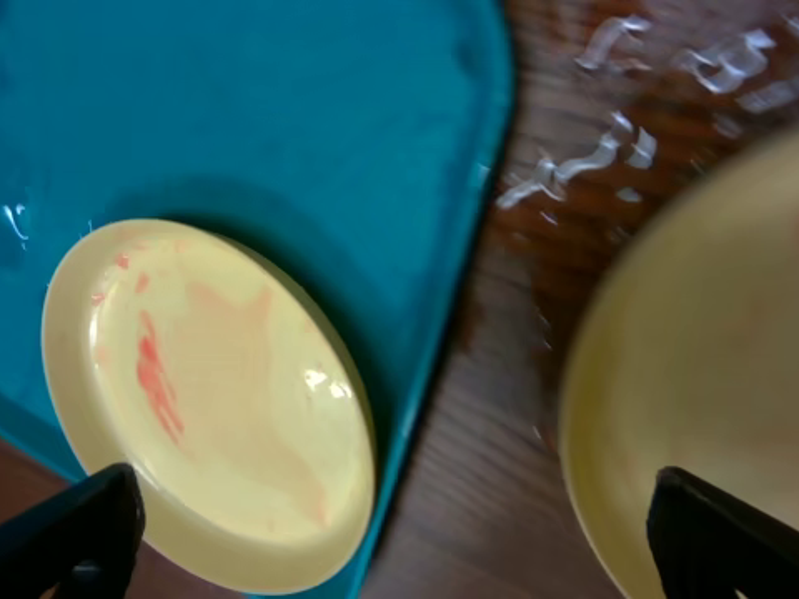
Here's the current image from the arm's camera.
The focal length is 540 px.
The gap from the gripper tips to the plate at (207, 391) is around 197 millimetres.
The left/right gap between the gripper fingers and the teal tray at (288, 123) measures 40 millimetres left.
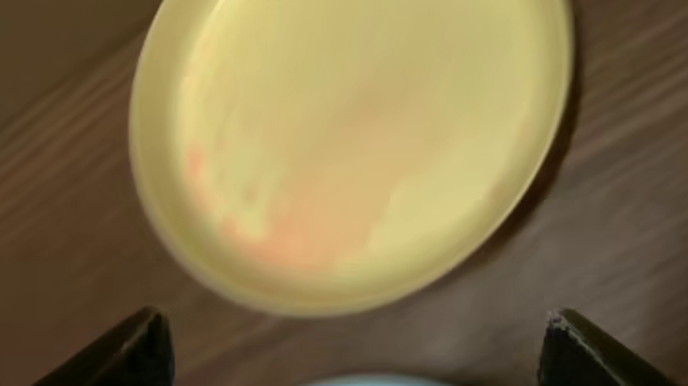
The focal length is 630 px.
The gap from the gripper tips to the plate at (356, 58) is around 181 millimetres.
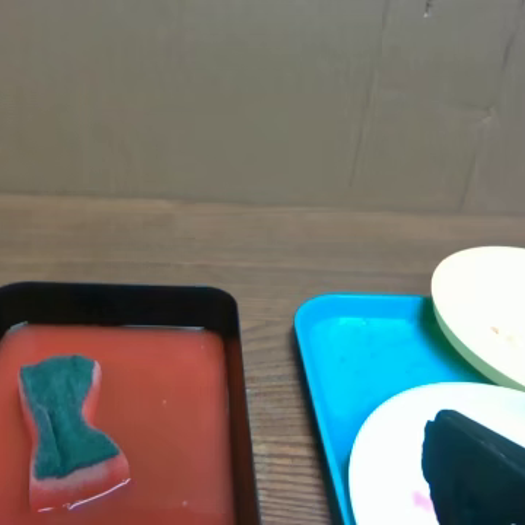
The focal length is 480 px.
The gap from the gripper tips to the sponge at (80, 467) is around 172 millimetres.
